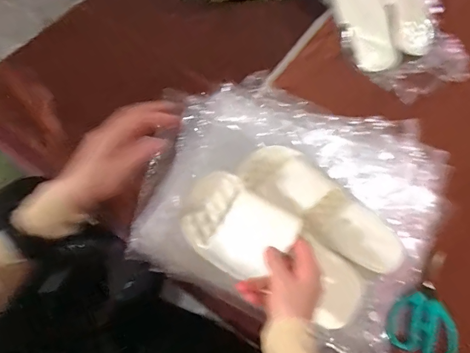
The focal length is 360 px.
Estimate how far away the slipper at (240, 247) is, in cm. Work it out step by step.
Edges: (187, 195), (357, 308)
Actual size across the view ≈ 27.1 cm
Size in pixels = √((357 - 187)² + (308 - 195)²) = 204 px
Depth = focal length × actual size / size in pixels = 360 × 27.1 / 204 = 47.8 cm
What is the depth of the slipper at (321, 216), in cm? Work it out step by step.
Edges: (252, 152), (399, 265)
Actual size across the view ≈ 28.6 cm
Size in pixels = √((399 - 252)² + (265 - 152)²) = 185 px
Depth = focal length × actual size / size in pixels = 360 × 28.6 / 185 = 55.7 cm
